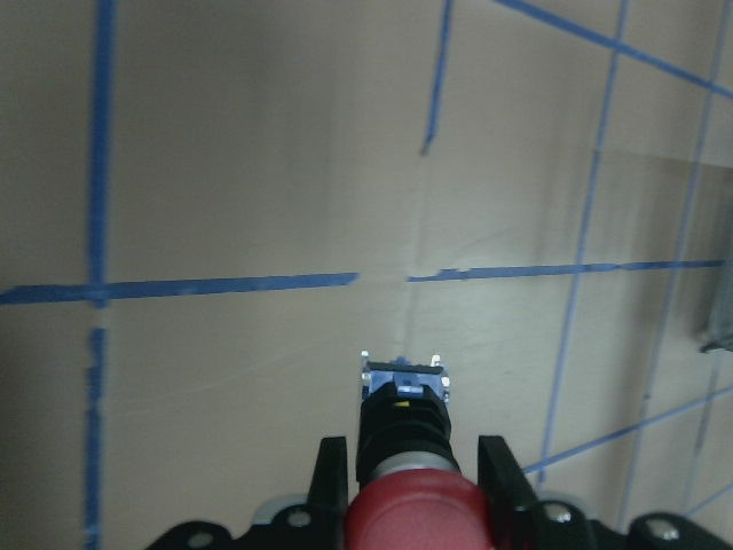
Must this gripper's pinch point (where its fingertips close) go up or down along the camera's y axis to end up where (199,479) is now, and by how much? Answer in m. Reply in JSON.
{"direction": "down", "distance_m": 0.086}

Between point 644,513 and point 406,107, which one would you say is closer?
point 406,107

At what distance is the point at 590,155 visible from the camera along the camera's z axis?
1.871 feet

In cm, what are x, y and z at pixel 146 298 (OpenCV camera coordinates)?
(-13.9, 1.3, 32.9)

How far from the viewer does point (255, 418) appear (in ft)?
1.290

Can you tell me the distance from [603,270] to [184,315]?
0.492 metres

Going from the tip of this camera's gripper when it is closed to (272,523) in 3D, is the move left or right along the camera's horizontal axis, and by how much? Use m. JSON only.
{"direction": "left", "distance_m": 0.033}

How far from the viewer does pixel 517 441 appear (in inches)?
23.65

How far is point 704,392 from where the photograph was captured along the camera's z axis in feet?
2.965

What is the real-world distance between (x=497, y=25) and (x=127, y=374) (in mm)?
399

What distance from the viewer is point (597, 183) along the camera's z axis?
1.935ft

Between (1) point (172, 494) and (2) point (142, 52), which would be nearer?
(2) point (142, 52)

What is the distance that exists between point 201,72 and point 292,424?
259 mm

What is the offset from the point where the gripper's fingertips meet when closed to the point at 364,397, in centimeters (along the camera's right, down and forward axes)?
(-1.4, -1.7, 1.9)

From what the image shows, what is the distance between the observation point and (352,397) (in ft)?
1.453

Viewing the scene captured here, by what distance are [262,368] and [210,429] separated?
55 millimetres

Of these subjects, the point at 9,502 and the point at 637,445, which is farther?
the point at 637,445

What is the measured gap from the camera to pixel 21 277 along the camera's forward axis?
0.288 m

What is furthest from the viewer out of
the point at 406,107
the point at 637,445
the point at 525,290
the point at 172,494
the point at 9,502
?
the point at 637,445

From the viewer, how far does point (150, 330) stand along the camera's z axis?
1.099 ft

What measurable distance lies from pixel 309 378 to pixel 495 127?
0.901 feet

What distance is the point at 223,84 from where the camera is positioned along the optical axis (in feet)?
1.086

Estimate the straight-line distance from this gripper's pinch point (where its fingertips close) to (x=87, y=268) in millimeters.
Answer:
237

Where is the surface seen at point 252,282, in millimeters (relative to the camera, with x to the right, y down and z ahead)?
(-81, 4, 369)

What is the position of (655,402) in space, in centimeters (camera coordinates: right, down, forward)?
(42.9, 18.8, 79.6)

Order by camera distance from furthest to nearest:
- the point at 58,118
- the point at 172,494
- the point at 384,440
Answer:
the point at 172,494 > the point at 58,118 > the point at 384,440

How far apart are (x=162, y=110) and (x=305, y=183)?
105 millimetres
